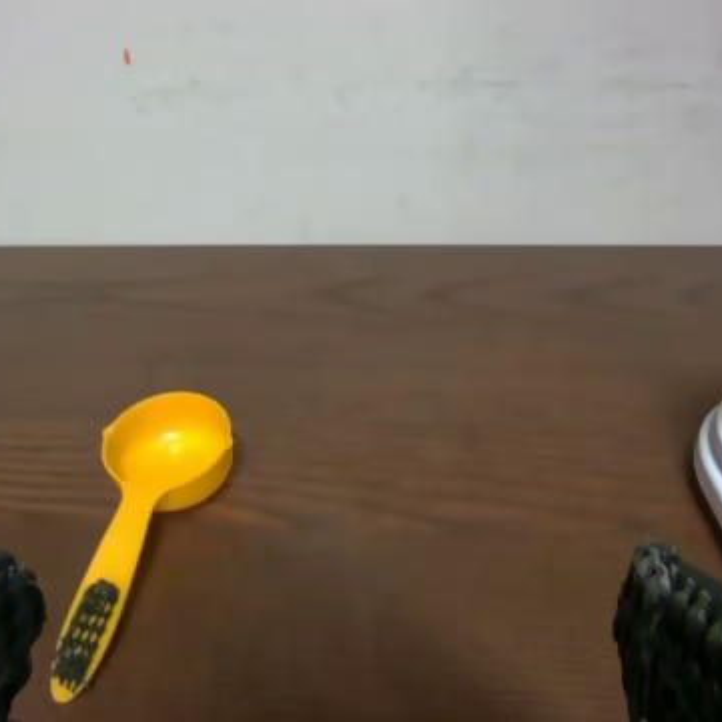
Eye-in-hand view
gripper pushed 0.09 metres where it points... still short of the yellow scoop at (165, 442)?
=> Yes.
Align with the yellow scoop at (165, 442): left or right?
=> Left.
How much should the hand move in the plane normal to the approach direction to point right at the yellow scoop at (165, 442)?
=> Left 0.089 metres / down 0.119 metres.
